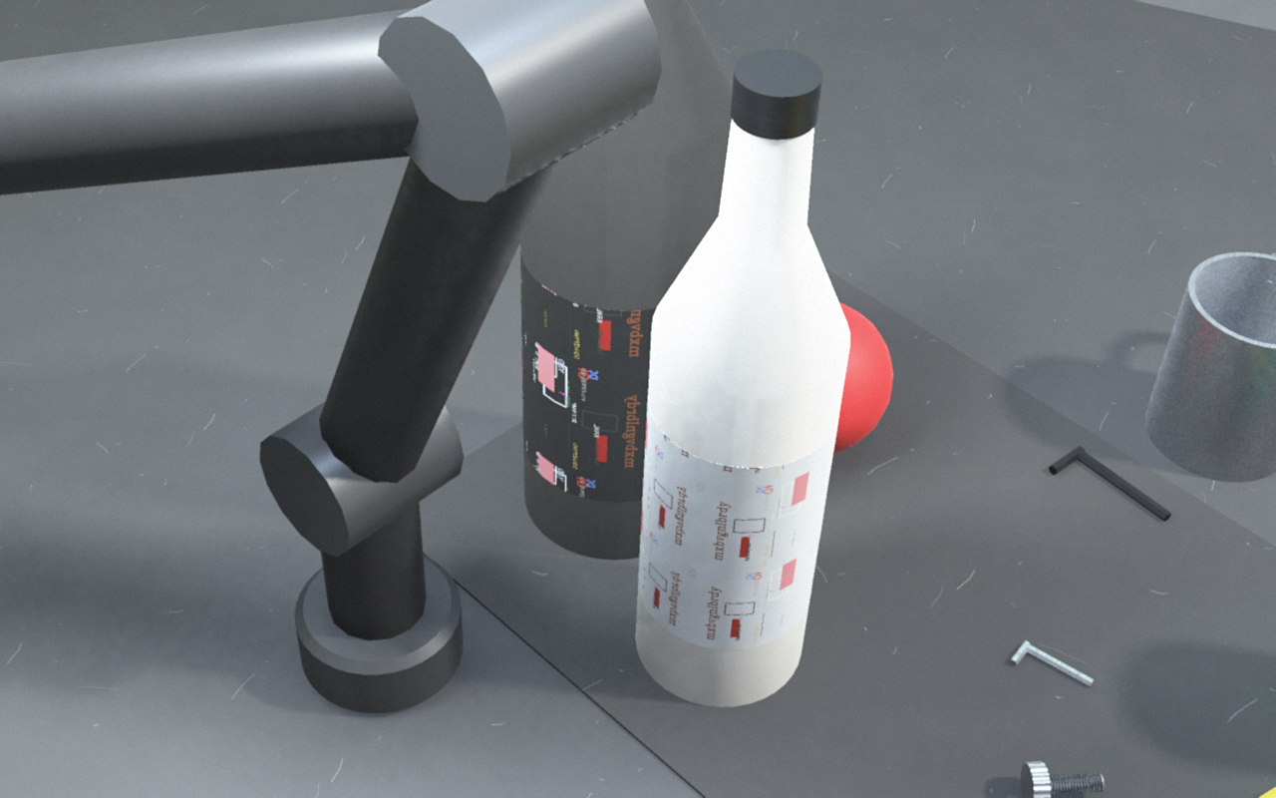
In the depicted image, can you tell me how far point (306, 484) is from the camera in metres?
0.66

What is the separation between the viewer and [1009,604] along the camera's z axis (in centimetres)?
80.2

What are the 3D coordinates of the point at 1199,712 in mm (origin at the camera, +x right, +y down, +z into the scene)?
(250, 140, 760)

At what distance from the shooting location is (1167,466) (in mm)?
876

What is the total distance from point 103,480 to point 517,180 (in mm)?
446

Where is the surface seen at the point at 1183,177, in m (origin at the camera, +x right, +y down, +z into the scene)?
(0.340, -0.138, 1.064)

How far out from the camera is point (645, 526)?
2.343ft

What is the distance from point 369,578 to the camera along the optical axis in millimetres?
704

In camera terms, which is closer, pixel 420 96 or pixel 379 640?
pixel 420 96

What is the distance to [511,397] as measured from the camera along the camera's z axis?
89.6cm

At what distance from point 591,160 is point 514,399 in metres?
0.26

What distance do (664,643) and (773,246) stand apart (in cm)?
21.2

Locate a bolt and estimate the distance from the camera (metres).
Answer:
(1049, 785), 0.708 metres

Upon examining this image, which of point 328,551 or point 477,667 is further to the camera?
point 477,667

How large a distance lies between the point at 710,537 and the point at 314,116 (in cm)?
26.4

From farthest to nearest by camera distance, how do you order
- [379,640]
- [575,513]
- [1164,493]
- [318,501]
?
1. [1164,493]
2. [575,513]
3. [379,640]
4. [318,501]

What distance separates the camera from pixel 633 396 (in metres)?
0.74

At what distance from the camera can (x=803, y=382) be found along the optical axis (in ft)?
2.06
